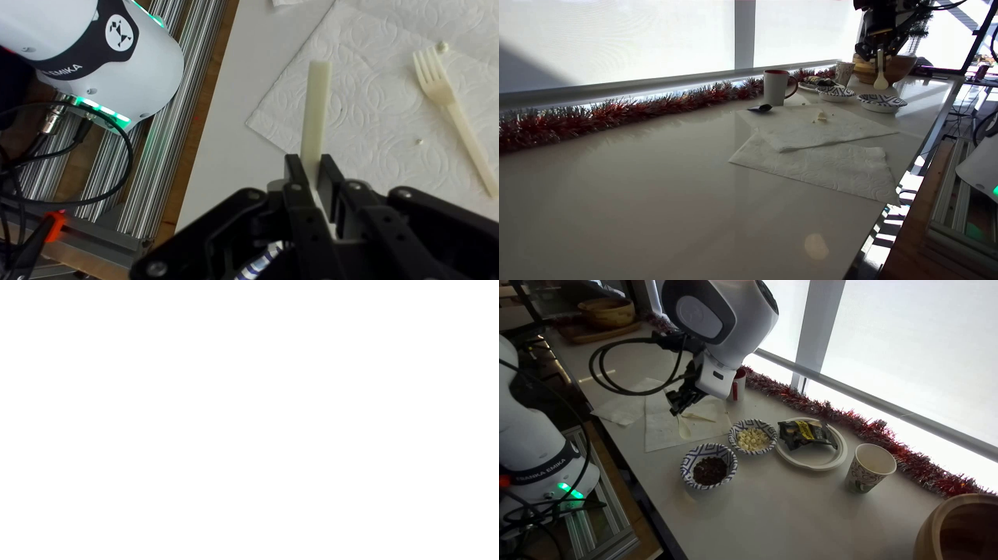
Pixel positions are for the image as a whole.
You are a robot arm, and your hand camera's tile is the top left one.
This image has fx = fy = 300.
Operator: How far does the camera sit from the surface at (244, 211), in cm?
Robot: It's 11.1 cm away.
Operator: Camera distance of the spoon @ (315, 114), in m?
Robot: The depth is 0.154 m.
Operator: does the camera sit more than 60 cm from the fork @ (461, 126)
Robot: no
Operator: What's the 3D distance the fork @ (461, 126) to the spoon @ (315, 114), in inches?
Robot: It comes to 7.7 in.
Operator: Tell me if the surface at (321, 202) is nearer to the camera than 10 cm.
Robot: no
